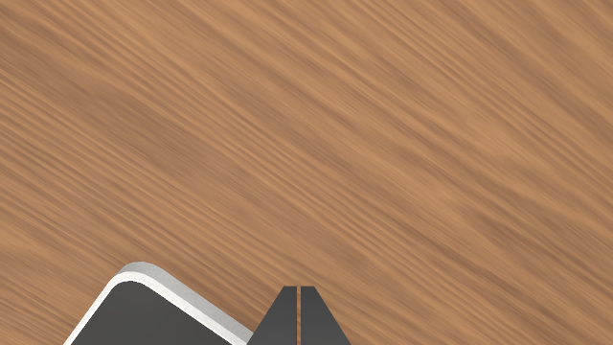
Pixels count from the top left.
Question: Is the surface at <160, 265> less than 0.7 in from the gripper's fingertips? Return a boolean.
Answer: False

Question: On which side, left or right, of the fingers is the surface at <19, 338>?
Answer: Left

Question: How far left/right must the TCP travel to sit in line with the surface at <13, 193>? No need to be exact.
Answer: Left: 8 cm

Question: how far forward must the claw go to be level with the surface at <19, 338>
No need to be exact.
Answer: 2 cm

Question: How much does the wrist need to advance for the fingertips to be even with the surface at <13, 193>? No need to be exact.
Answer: 1 cm

